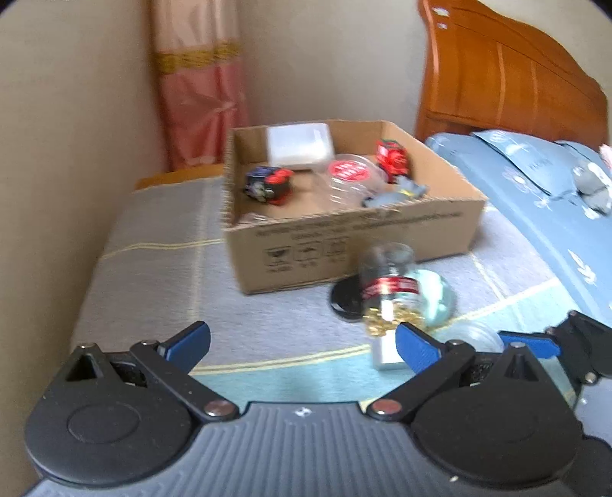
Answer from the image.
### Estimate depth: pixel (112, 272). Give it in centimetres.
around 26.2 cm

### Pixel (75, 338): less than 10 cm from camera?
nope

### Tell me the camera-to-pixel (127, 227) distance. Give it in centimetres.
around 32.0 cm

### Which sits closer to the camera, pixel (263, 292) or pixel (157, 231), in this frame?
pixel (263, 292)

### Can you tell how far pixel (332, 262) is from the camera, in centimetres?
around 24.7 cm

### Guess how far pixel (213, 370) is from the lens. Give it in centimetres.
around 20.0 cm

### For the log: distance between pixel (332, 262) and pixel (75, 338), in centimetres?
around 25.8 cm

